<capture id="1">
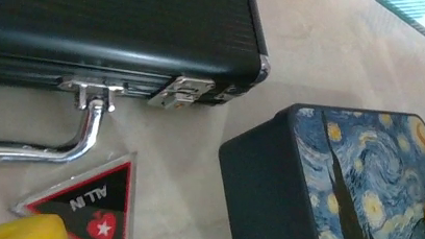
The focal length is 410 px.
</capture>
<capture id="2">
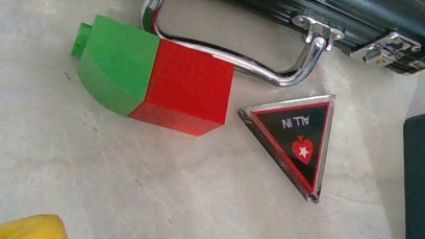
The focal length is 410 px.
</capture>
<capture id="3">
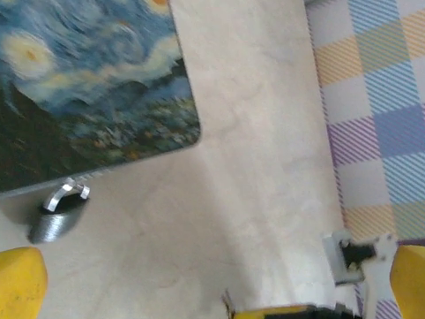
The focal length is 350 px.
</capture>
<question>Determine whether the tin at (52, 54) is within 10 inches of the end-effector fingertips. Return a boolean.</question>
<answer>True</answer>
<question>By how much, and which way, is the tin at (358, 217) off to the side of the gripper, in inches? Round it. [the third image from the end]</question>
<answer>It comes to 2 inches right.</answer>
